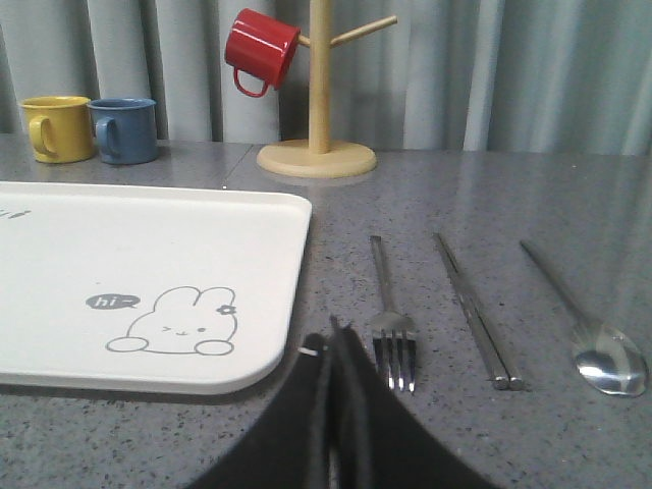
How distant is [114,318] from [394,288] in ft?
0.578

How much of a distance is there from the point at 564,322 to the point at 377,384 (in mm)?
259

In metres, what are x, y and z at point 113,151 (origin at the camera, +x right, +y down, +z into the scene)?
(-0.240, -0.093, 0.580)

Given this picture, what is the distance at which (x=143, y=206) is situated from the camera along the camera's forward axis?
46.4 centimetres

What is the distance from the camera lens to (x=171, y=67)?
2.243 feet

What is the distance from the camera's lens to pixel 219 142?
0.720m

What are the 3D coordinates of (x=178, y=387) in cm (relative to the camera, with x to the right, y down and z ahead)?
(-6.6, 7.1, 23.1)

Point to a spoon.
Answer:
(591, 336)

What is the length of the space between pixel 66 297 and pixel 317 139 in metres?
0.376

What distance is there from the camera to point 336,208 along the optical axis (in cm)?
48.0

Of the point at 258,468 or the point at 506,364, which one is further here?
the point at 506,364

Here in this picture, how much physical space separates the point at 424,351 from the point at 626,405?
9.7 cm

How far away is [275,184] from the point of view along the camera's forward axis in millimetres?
546

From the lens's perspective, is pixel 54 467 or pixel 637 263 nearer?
pixel 54 467

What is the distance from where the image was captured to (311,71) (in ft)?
1.944

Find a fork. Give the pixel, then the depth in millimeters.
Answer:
(390, 316), 294 millimeters

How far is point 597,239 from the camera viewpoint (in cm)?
42.3

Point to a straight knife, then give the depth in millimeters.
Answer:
[477, 311], 311 millimeters

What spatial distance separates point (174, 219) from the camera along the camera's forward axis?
0.438 metres

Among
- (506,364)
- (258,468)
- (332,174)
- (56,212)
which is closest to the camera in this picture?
(258,468)
